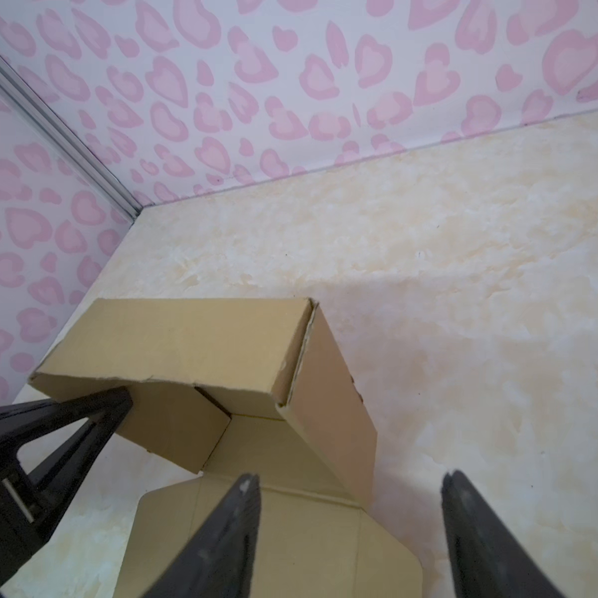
Input: In 3D, how far are the fingertips from the cardboard at (232, 370)?
Options: 5 inches | 3 inches
Output: 3 inches
